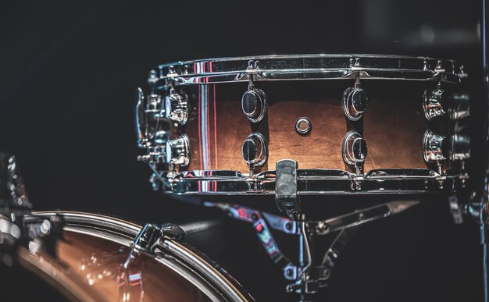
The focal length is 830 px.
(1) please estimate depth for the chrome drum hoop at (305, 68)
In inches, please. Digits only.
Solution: 38
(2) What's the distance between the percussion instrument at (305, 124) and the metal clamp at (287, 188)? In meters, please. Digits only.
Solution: 0.08
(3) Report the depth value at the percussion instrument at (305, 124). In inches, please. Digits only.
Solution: 39
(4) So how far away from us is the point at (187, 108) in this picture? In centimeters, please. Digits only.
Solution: 102
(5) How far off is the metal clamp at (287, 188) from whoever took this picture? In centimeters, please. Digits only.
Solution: 95
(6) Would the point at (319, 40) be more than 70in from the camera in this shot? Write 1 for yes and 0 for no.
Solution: 0
